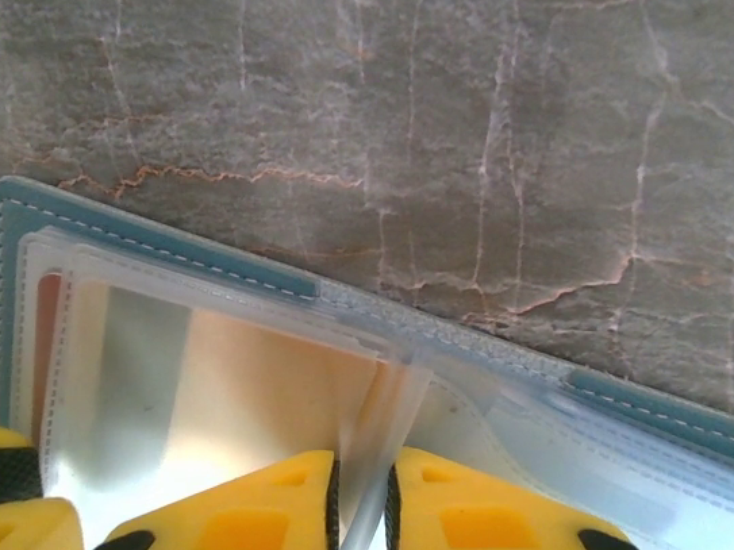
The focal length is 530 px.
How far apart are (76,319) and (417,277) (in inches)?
2.35

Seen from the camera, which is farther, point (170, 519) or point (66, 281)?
point (66, 281)

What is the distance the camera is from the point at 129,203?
88 mm

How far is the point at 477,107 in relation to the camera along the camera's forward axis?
7.4cm

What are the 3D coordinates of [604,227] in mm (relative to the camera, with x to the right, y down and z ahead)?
(35, -7, 77)

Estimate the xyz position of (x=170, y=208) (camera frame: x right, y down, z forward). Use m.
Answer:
(-0.032, -0.011, 0.087)

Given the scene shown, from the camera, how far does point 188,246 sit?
0.087 meters

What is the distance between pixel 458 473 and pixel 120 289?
62 millimetres

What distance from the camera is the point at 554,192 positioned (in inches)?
3.02

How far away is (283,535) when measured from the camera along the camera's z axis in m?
0.068

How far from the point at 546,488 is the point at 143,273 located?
0.076 m

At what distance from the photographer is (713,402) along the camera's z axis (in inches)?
3.33

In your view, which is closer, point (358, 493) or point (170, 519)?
point (170, 519)

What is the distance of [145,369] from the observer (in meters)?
0.093

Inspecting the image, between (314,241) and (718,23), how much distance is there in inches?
2.44

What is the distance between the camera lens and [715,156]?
0.072 m

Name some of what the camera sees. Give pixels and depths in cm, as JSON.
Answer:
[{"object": "sleeve leaf", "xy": [379, 412], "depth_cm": 8.9}, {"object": "tan card", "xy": [250, 385], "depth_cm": 9.1}]
